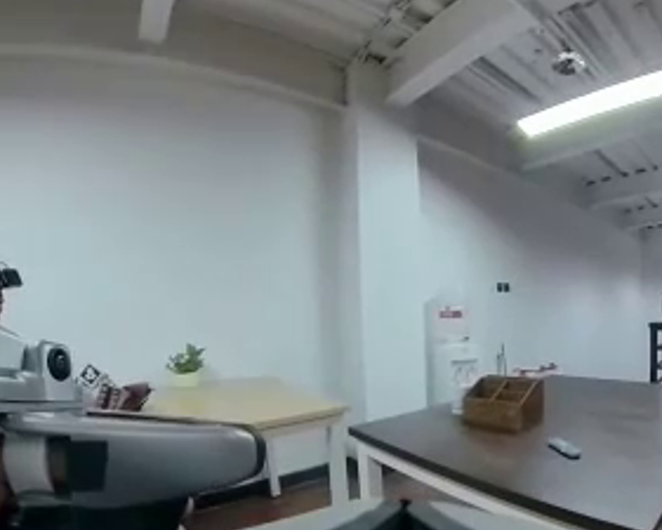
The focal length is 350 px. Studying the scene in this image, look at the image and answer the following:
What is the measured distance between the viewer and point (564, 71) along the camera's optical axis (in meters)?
1.658

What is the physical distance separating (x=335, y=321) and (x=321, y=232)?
611 millimetres

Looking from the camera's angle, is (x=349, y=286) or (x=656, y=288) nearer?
(x=349, y=286)

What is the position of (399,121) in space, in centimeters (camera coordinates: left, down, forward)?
(-46.8, -106.2, 255.3)

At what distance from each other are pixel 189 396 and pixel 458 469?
130.9 cm

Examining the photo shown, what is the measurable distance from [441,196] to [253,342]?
1.954m

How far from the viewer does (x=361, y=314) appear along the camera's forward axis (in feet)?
7.294

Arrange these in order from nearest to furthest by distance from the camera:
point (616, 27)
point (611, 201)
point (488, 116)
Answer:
1. point (616, 27)
2. point (488, 116)
3. point (611, 201)

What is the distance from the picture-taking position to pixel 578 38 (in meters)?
1.949

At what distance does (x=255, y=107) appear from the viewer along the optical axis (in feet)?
7.699

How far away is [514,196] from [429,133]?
4.290 feet

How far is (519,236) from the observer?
342.3 centimetres

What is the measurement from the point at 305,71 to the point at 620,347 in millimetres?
5676

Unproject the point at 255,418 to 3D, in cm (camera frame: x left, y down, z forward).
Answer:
(26.4, 49.7, 112.0)

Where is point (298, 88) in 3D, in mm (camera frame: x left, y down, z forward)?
(244, -1188, 2382)

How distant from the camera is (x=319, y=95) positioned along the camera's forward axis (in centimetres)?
245.3

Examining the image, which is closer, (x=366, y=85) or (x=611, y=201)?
(x=366, y=85)

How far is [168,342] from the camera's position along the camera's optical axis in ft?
6.347

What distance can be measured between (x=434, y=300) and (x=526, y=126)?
1.443m

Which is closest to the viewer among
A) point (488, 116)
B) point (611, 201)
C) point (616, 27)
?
point (616, 27)

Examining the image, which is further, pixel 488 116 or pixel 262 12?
pixel 488 116

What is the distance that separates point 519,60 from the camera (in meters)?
2.312

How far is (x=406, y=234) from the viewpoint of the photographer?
8.072 feet
